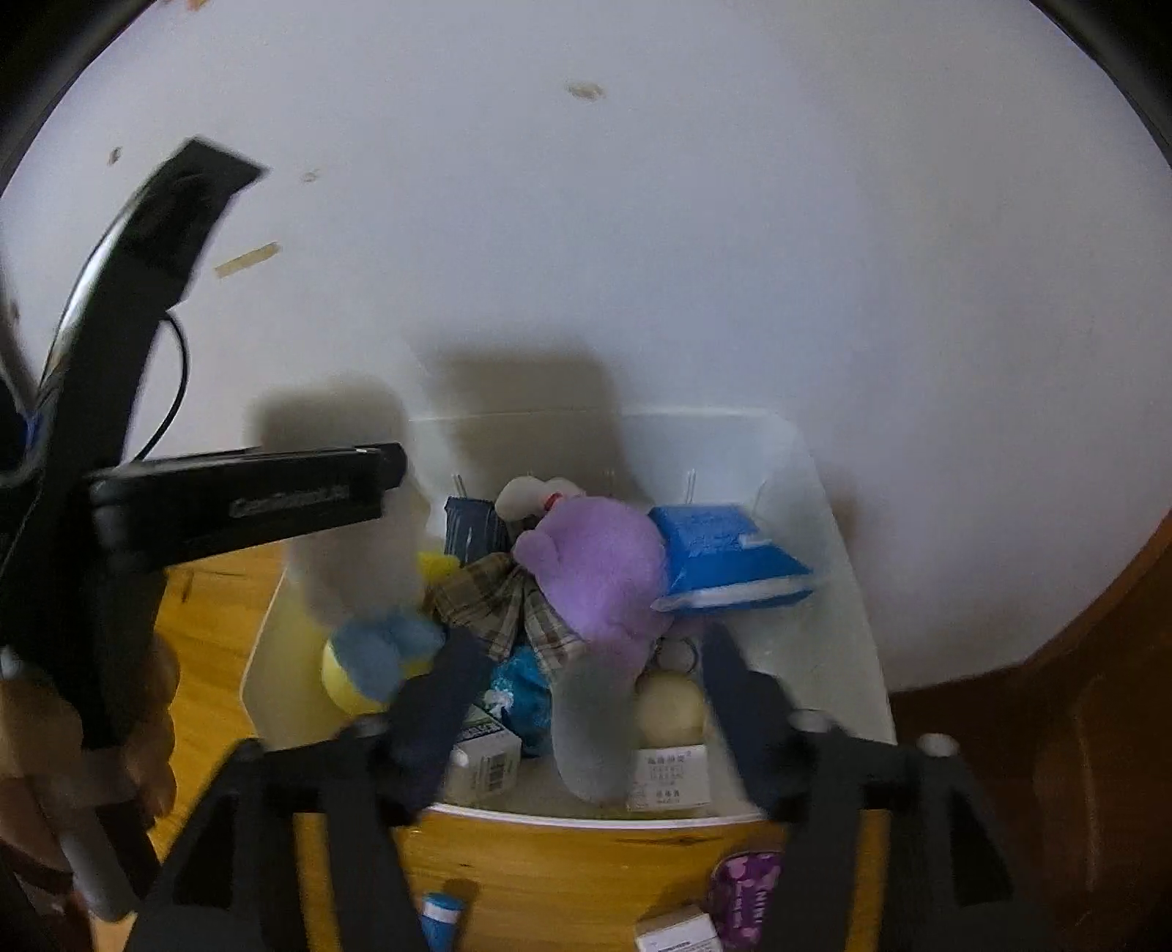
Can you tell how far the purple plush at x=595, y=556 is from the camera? Approximately 21.9 cm.
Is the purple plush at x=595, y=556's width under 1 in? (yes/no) No.
